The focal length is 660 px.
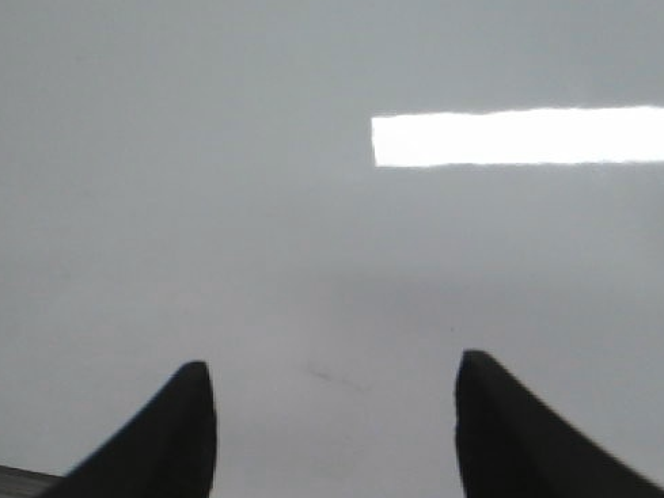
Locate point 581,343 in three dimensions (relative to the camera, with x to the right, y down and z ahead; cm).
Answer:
(10.0, 3.8, 26.8)

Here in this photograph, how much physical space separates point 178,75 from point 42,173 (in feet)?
0.279

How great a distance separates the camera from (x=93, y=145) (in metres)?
0.338

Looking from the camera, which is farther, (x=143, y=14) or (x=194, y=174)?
(x=143, y=14)

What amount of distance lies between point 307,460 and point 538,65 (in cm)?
20.0

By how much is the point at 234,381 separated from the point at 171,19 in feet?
0.626

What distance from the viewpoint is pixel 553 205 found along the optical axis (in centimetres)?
28.3

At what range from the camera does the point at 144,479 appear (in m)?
0.078

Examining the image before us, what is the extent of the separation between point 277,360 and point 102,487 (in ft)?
0.710

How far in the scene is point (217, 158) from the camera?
1.055 ft

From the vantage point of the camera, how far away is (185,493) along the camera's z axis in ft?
0.316

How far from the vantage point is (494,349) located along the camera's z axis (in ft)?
0.898

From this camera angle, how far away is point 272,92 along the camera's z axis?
1.063 ft

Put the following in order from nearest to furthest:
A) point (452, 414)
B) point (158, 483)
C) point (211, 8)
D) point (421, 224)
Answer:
point (158, 483) < point (452, 414) < point (421, 224) < point (211, 8)

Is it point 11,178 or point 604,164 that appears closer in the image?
point 604,164

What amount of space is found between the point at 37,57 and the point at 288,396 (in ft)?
0.753

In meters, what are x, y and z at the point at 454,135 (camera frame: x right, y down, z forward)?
(0.055, -0.052, 0.299)

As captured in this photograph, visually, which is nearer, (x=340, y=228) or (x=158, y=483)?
(x=158, y=483)

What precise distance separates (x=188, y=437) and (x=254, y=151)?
0.235 metres

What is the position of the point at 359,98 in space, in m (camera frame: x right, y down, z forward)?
(0.013, -0.072, 0.314)

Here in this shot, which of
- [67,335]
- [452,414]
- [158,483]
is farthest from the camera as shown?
[67,335]

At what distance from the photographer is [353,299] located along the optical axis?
0.954 ft

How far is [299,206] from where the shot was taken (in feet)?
1.006
